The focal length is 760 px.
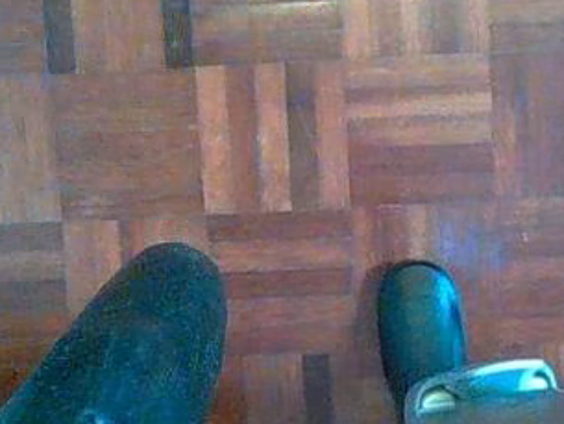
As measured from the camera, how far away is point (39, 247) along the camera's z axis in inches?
27.39

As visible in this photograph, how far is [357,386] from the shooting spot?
65.2 cm

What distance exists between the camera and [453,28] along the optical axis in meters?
0.628

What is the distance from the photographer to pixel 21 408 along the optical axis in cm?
6.9

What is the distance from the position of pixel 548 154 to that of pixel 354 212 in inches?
6.86

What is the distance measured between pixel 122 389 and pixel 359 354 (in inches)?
23.53

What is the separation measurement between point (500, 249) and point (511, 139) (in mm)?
94

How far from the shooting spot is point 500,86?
24.56 inches

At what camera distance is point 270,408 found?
0.666 m

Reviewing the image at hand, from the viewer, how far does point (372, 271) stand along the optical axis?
0.648m

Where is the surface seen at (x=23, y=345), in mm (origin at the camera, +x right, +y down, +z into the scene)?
(-228, 120, 705)

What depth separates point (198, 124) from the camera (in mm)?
667

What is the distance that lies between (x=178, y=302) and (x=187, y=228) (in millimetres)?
591

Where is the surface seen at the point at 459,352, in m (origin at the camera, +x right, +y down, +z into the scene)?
(0.147, 0.117, 0.604)

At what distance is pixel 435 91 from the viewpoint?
0.632 m

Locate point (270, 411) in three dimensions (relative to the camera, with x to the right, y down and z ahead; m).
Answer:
(-0.009, 0.178, 0.666)

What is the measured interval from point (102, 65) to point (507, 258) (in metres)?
0.385

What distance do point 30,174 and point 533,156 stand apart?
43.6 cm
